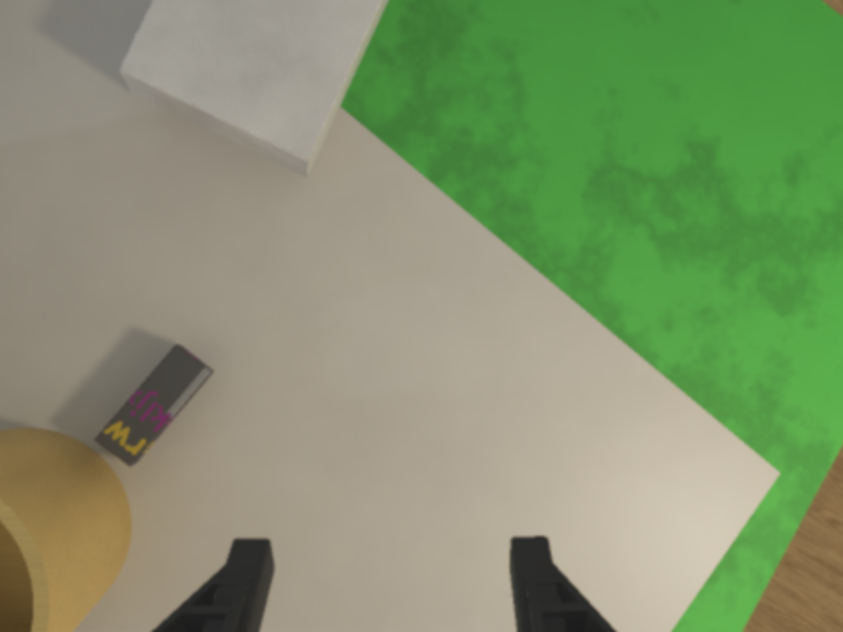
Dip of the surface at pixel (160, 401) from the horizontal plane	0 deg
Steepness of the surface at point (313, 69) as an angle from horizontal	0 deg
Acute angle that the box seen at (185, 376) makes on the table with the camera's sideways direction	51 deg
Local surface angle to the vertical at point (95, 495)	0 deg
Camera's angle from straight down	10 deg
